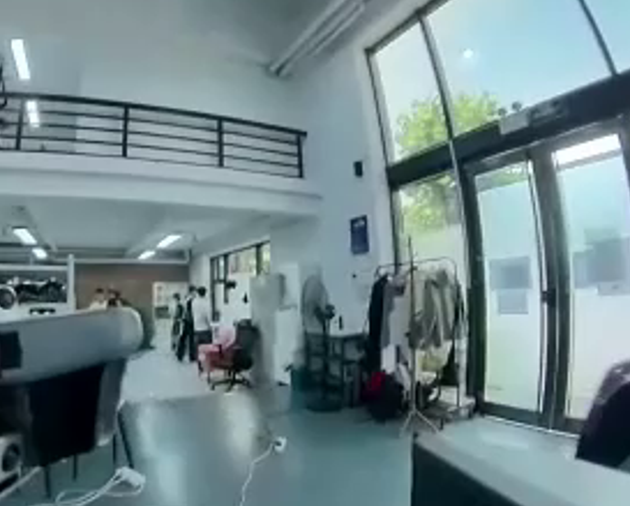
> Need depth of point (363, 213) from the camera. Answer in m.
The camera is 4.33 metres from point (363, 213).
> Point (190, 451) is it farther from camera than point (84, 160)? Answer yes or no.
No
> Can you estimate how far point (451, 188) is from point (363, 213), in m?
It's about 1.05 metres.
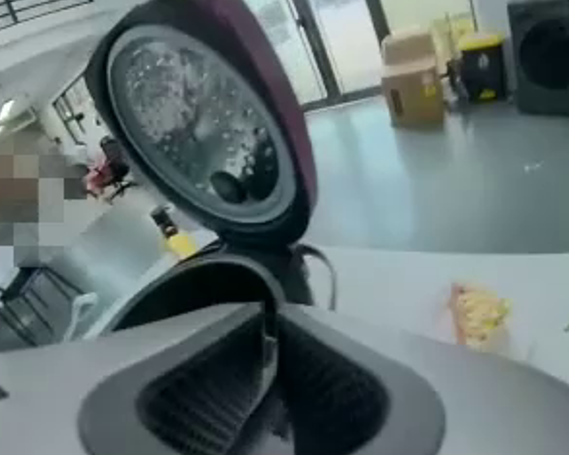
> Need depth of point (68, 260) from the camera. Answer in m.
The camera is 3.03 metres from point (68, 260).
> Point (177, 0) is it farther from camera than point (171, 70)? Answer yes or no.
No
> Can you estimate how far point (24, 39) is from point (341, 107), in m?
It's about 4.26 metres.
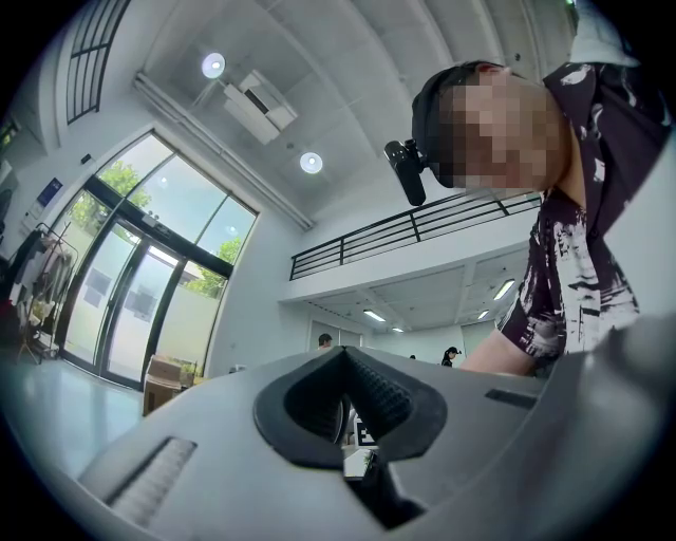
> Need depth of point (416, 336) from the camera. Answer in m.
The camera is 5.83 metres from point (416, 336).
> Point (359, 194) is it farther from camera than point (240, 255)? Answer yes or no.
Yes
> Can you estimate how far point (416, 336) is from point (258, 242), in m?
It's about 6.50 metres.
